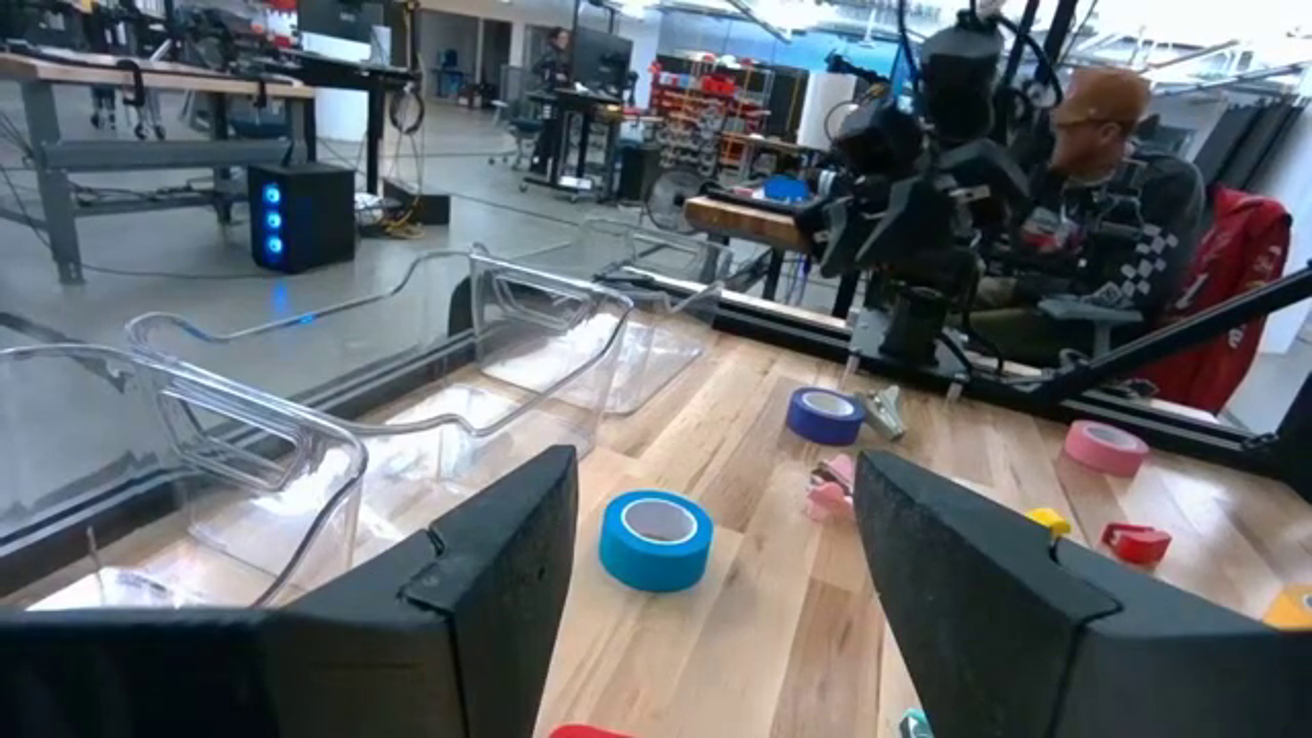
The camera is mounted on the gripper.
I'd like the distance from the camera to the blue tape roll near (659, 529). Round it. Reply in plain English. The depth of the blue tape roll near (659, 529) is 37 cm.
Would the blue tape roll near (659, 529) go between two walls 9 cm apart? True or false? True.
